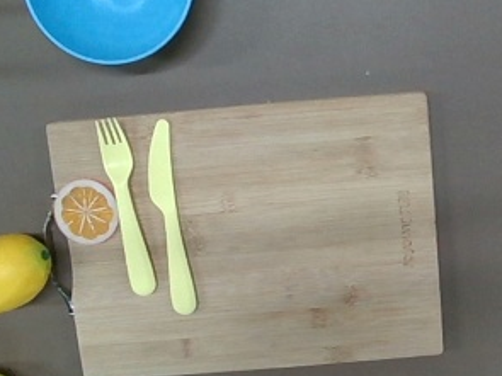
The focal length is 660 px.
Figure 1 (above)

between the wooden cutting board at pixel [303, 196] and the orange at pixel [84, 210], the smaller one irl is the orange.
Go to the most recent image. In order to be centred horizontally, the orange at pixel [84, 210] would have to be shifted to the right.
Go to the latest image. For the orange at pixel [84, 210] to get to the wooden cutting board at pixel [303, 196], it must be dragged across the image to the right.
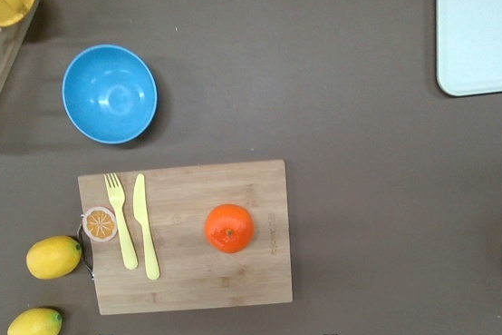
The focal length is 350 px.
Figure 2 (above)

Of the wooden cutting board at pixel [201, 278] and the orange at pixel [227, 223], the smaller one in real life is the orange.
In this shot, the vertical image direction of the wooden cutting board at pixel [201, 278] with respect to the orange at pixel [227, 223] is down.
